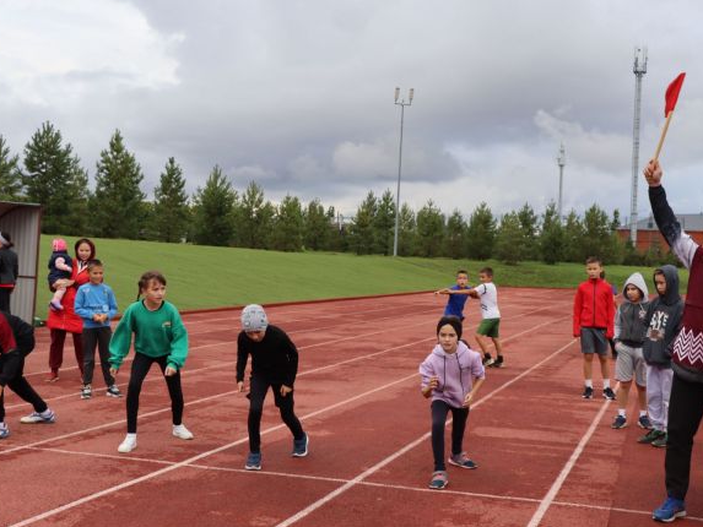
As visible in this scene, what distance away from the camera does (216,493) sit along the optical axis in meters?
6.17

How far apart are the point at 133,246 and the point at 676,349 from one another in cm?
3570

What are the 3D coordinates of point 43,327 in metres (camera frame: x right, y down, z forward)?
(-7.66, 1.61, 18.96)

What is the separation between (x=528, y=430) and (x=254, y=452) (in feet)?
11.7

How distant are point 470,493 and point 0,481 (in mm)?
3958

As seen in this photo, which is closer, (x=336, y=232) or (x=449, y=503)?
(x=449, y=503)

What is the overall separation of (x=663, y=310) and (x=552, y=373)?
6031 millimetres

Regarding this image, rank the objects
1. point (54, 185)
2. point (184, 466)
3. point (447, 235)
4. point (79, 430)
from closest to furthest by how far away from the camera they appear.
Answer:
point (184, 466) → point (79, 430) → point (54, 185) → point (447, 235)

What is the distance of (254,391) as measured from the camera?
279 inches

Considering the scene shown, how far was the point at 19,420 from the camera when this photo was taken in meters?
8.64

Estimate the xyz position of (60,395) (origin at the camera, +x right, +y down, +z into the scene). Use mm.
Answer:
(-3935, 1787, 10294)

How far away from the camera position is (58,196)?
5734 cm

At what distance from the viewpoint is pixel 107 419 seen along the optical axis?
29.0 feet

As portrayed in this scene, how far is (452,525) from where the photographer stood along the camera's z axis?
18.1 feet

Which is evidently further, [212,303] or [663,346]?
[212,303]

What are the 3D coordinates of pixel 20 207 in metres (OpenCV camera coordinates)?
(-7.91, -1.33, 18.25)

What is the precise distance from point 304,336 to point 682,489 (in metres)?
14.0

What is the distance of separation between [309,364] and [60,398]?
4995 millimetres

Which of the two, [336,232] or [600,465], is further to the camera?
[336,232]

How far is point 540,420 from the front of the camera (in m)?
9.41

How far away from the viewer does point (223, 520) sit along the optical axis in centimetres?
553

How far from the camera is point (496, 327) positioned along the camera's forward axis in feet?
46.4

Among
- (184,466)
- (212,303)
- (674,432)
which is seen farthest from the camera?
(212,303)
